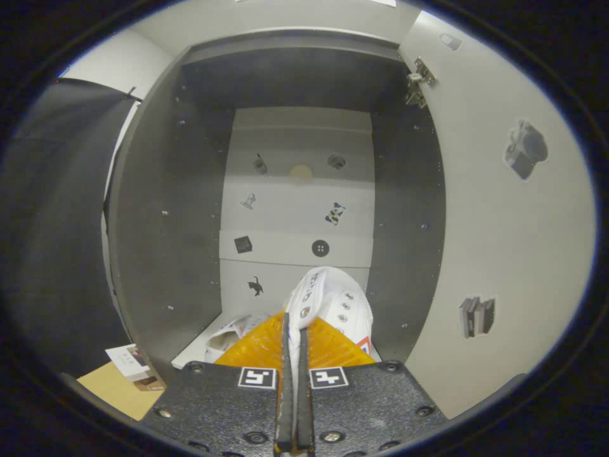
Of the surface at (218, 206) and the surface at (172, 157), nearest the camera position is the surface at (172, 157).
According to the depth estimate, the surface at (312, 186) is 17.5 in from the camera.
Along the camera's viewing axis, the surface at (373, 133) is 16.9 in out.
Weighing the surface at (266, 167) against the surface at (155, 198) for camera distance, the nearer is the surface at (155, 198).
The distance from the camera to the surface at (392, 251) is 13.0 in.
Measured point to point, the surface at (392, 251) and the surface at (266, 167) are 13.0 in apart.
